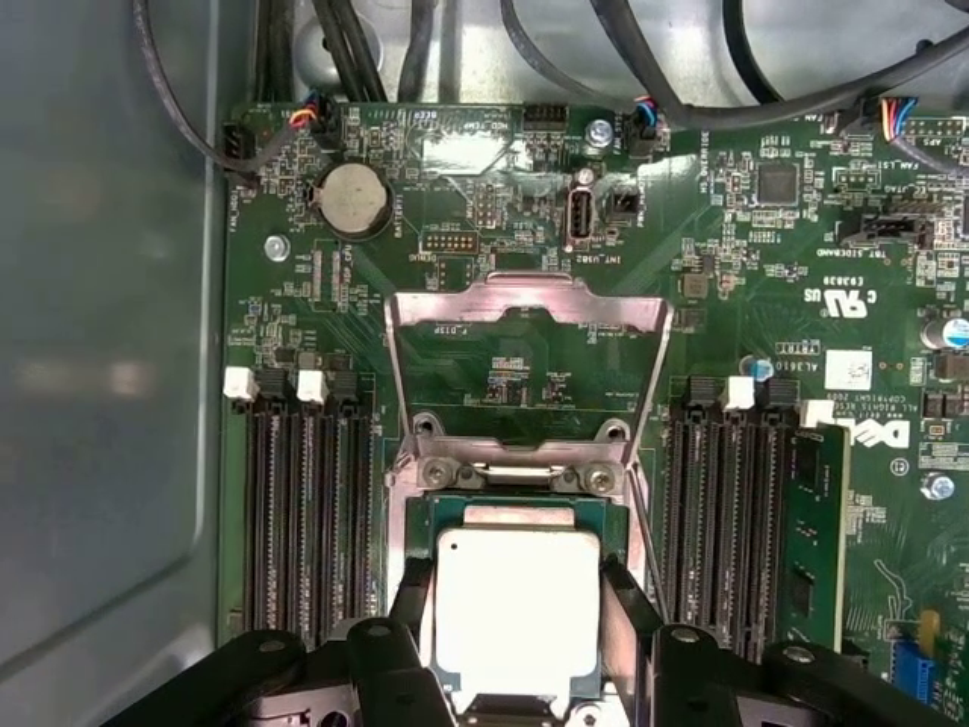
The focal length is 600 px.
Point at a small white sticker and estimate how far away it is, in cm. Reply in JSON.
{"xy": [845, 367], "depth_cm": 17.4}
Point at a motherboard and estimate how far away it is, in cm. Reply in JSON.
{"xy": [798, 253], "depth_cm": 17.4}
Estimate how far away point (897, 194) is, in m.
0.172
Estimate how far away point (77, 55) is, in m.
0.122
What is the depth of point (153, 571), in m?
0.155
